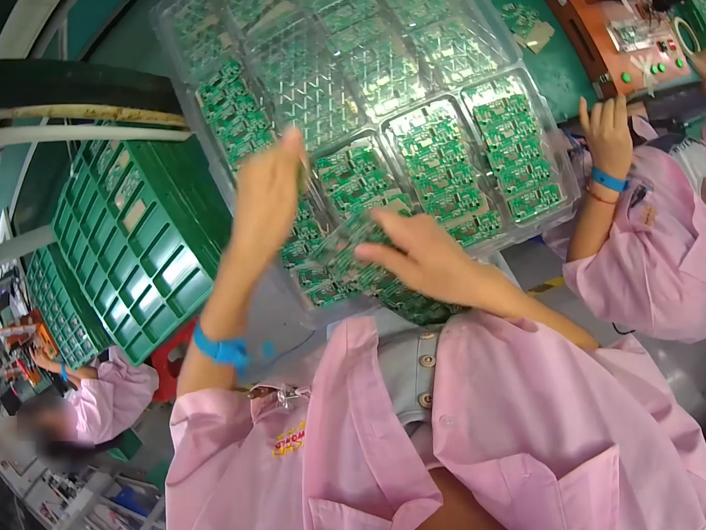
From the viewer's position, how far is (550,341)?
7.58 inches

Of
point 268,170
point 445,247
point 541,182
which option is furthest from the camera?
point 541,182

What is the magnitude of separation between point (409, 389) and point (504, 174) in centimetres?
26.7

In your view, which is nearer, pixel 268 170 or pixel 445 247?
pixel 268 170

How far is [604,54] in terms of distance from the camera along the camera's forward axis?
0.287 meters

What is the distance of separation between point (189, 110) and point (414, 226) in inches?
12.95

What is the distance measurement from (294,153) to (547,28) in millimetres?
494

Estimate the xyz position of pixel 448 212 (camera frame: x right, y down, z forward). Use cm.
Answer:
(11.0, -6.1, 35.3)

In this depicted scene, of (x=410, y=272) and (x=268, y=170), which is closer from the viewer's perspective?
(x=268, y=170)

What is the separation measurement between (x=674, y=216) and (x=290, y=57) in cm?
55.9

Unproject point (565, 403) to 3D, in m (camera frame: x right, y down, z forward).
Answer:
(0.132, 0.088, 0.152)

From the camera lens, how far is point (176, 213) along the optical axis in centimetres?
41.9

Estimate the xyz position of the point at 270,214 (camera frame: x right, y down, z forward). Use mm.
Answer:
(-61, -37, 226)

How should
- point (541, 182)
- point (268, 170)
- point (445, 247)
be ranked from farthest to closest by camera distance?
point (541, 182), point (445, 247), point (268, 170)

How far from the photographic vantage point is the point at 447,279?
244mm

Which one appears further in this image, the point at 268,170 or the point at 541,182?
the point at 541,182

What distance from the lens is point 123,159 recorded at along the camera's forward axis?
0.404 meters

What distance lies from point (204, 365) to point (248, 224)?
5.78 inches

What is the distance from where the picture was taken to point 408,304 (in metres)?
0.313

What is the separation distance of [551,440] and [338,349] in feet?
0.608

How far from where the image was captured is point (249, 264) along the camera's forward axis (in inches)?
9.30

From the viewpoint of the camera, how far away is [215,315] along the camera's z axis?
0.252m

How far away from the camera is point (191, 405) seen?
0.260 meters
